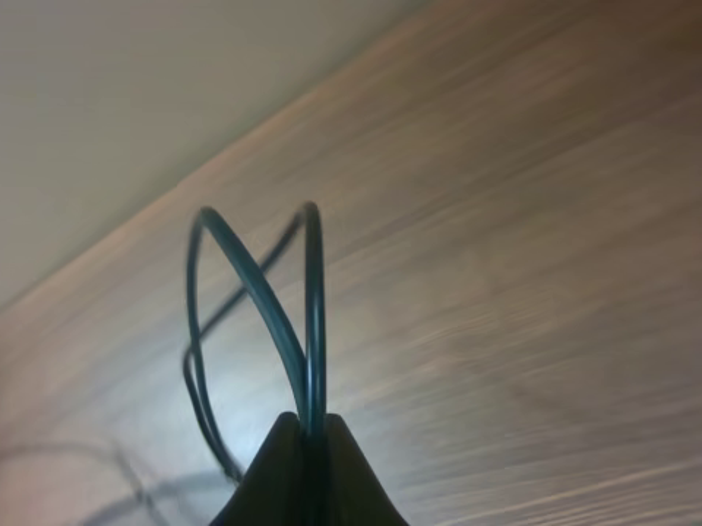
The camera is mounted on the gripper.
Question: Can you tell me which is farther away, pixel (424,214) or pixel (492,485)? Format: JSON
Answer: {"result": "pixel (424,214)"}

Question: Which object, pixel (471,149) or pixel (6,482), has more distance to the camera? Format: JSON
Answer: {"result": "pixel (6,482)"}

Question: Pixel (234,228) or pixel (497,27): which one is nearer the camera? Format: JSON
Answer: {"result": "pixel (497,27)"}

Question: Estimate the camera's range to pixel (534,111). (Unit: cm) Format: JSON
Answer: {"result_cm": 47.1}

